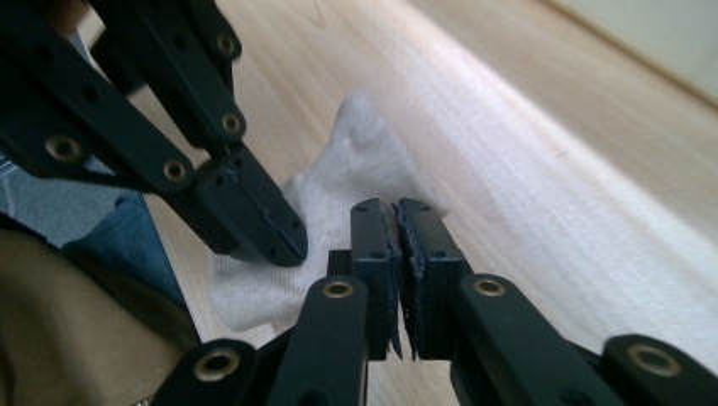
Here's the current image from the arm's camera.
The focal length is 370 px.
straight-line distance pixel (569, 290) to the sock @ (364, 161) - 8.8 cm
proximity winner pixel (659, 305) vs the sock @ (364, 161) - The sock @ (364, 161)
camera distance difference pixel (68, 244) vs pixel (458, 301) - 21.7 cm
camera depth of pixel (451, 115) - 16.4 cm
